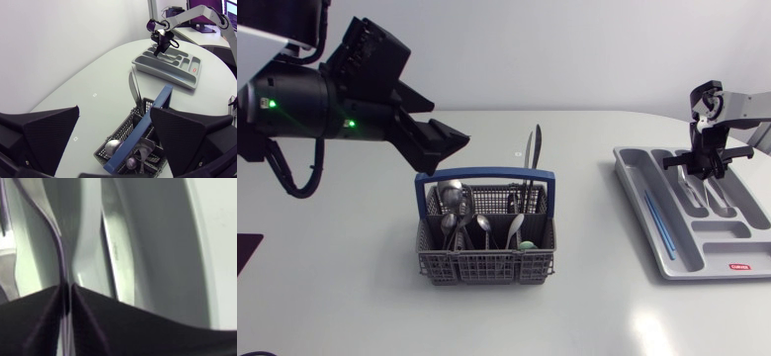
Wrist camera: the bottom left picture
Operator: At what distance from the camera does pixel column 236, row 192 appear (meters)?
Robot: Roughly 0.296m
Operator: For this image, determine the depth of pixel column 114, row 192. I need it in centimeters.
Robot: Roughly 18.0cm
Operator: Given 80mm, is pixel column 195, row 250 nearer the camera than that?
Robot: No
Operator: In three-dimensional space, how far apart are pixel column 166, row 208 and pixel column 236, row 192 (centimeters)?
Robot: Roughly 18.0cm
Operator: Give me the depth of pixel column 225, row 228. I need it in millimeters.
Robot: Roughly 273mm
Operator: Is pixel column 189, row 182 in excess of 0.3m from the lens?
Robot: No
